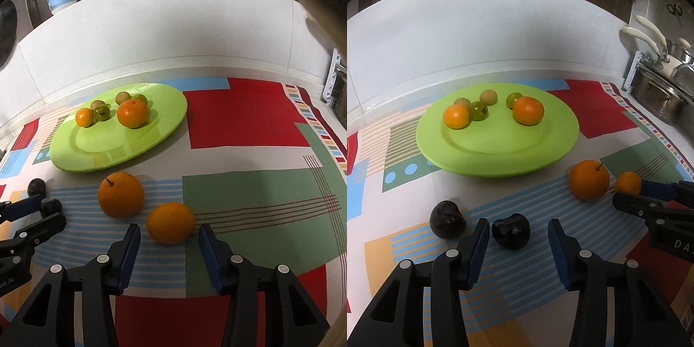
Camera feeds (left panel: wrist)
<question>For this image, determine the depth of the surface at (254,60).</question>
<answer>About 248mm</answer>
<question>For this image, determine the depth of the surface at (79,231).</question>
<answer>About 133mm</answer>
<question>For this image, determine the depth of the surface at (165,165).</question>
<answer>About 172mm</answer>
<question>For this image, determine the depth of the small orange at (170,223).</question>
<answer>About 106mm</answer>
